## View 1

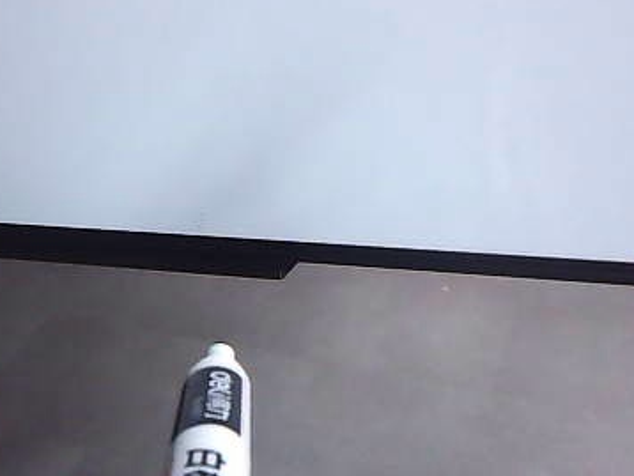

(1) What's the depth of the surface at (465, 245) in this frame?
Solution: 20.1 inches
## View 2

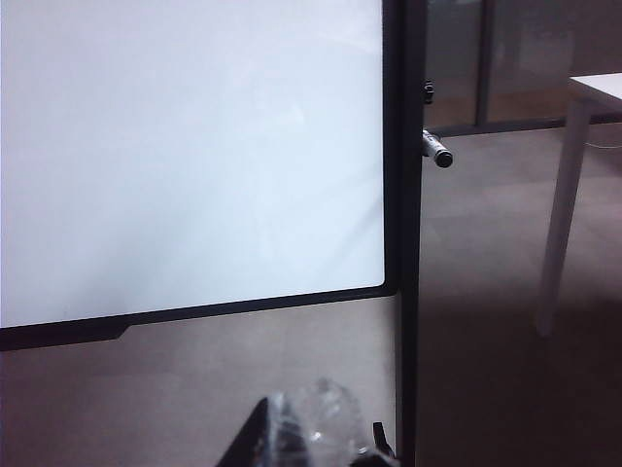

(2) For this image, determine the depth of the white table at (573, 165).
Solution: 42.1 inches
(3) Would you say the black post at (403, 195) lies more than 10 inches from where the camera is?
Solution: yep
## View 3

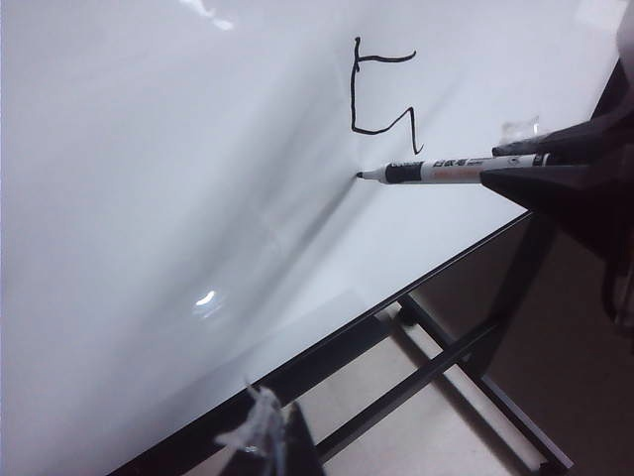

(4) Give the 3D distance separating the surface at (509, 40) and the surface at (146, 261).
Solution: 12.0 inches
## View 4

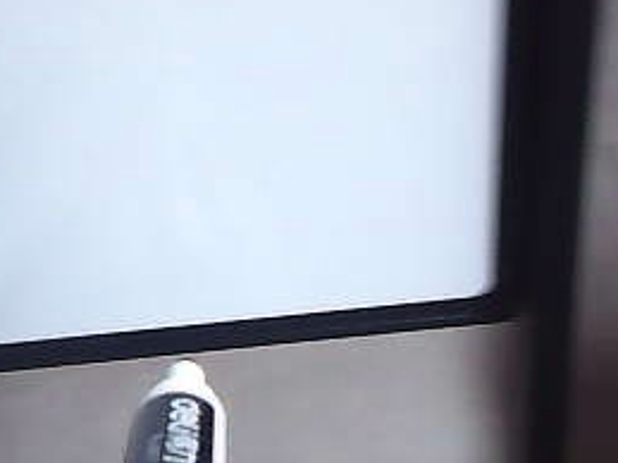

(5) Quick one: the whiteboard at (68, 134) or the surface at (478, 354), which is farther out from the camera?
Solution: the surface at (478, 354)
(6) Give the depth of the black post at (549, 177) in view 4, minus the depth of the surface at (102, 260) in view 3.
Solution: 9.1 inches
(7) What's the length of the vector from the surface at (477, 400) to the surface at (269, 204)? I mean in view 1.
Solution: 37.1 inches
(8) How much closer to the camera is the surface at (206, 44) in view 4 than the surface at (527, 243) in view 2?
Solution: 51.7 inches
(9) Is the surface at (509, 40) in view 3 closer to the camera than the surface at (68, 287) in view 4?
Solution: yep
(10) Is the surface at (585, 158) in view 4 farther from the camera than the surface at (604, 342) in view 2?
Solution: nope
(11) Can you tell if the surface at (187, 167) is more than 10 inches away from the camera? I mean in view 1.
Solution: yep
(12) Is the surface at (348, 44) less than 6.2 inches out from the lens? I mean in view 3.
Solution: nope
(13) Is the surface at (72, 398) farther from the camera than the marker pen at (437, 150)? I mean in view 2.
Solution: yep
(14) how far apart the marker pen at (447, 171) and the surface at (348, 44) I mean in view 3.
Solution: 3.7 inches
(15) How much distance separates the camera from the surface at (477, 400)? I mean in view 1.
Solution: 54.0 inches
